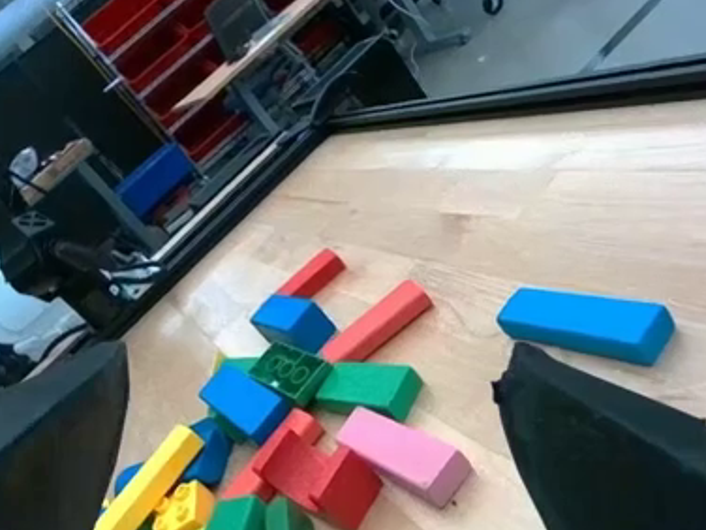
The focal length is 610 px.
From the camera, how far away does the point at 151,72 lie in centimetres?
410.9

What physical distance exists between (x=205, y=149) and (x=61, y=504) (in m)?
3.966

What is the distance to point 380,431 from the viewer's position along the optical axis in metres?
0.308

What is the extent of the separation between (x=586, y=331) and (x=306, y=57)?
4.336 meters

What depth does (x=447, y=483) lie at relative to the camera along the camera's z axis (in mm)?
273

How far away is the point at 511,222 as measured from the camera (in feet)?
1.349

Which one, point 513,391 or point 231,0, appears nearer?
point 513,391

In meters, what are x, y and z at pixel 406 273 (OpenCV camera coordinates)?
(0.036, 0.006, 0.440)

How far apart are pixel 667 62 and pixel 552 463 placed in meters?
0.392

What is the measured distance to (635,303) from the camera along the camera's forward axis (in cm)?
28.4

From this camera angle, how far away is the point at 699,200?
331mm

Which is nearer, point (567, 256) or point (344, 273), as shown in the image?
point (567, 256)

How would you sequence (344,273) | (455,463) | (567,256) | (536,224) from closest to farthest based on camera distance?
(455,463) → (567,256) → (536,224) → (344,273)

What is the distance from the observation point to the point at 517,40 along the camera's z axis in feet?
10.544

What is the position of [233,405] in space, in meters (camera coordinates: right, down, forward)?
(-0.076, 0.089, 0.378)

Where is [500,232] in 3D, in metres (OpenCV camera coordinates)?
(0.093, -0.021, 0.411)

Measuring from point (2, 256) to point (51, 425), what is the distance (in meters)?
0.668

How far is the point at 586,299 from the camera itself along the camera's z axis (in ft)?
0.990

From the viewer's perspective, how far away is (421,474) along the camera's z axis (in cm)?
27.4

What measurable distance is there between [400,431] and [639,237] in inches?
6.27

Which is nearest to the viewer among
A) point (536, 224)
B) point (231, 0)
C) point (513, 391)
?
point (513, 391)

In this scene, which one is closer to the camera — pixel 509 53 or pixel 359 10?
pixel 509 53

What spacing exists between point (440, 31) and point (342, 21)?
0.780 metres
